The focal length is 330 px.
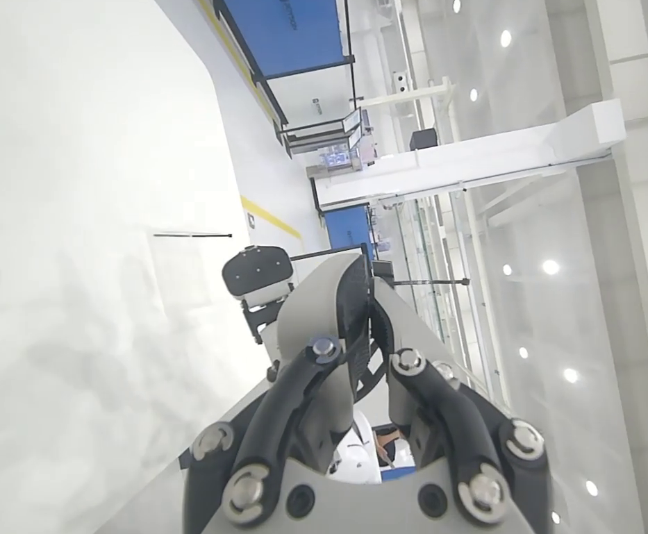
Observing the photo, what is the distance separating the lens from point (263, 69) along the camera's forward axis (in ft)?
9.201

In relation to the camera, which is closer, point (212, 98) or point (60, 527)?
point (60, 527)

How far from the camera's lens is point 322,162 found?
435.7 centimetres

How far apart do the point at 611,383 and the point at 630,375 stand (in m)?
0.219

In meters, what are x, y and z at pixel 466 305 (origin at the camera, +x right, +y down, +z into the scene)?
(2.388, 0.640, 4.898)

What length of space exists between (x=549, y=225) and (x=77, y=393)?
13.897 feet

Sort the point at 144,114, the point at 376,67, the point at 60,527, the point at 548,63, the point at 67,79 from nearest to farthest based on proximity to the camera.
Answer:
the point at 60,527, the point at 67,79, the point at 144,114, the point at 548,63, the point at 376,67

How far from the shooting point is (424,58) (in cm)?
501.7

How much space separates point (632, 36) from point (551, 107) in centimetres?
82.2

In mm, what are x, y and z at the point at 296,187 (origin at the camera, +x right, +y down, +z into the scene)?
(-314, -956, 3900)

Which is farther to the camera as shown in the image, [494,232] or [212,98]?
[494,232]

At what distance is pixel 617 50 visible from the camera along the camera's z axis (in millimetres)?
2265

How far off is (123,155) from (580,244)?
12.758 feet

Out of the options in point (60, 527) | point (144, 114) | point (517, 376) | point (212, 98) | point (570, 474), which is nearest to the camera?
point (60, 527)

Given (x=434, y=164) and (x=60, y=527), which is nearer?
(x=60, y=527)

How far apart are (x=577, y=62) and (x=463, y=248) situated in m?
2.682

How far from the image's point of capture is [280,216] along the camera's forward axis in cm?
297.4

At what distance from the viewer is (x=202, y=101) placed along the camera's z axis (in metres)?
0.545

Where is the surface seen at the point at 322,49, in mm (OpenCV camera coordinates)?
(4, -1767, 2620)

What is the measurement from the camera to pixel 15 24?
25.7 centimetres

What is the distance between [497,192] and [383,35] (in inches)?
122.43

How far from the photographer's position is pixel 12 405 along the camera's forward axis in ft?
0.663

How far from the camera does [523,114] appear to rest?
342.2 cm
